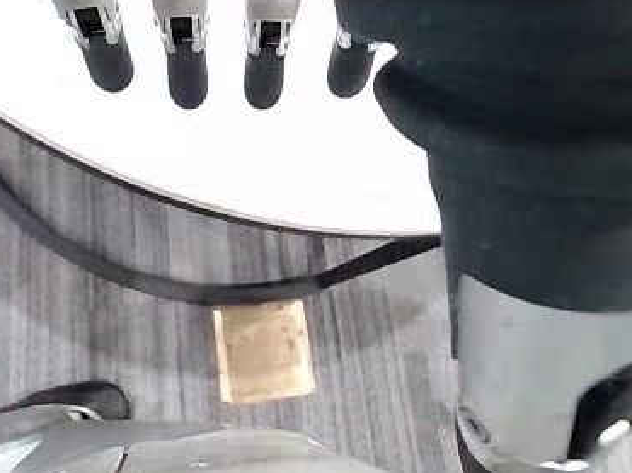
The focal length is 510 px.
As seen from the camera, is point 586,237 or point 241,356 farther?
point 241,356

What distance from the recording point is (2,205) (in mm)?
536

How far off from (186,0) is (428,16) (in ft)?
0.315

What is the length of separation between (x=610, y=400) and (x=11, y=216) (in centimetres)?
59.5

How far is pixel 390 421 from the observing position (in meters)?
0.624

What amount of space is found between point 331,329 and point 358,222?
390mm

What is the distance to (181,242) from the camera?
59.6cm

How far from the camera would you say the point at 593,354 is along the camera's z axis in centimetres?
8.5

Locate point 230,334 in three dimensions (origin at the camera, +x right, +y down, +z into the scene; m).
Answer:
(-0.098, 0.112, 0.581)

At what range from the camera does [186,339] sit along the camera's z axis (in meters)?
0.572

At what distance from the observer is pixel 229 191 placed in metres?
0.242

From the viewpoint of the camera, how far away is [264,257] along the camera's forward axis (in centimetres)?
62.5

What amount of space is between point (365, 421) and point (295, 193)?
1.427ft

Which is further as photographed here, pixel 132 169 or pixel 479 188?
pixel 132 169

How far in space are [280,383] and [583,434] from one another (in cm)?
51.5

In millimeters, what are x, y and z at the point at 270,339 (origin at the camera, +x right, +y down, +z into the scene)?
(-54, 119, 593)

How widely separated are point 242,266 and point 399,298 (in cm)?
20.2

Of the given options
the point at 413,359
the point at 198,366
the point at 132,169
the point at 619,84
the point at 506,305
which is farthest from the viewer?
the point at 413,359

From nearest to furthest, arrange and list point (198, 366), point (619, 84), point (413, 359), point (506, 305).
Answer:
1. point (619, 84)
2. point (506, 305)
3. point (198, 366)
4. point (413, 359)

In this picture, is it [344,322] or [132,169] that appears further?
[344,322]

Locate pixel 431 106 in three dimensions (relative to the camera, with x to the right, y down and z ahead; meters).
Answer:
(0.015, -0.017, 0.070)

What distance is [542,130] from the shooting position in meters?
0.064

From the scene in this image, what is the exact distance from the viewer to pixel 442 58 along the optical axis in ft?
0.213
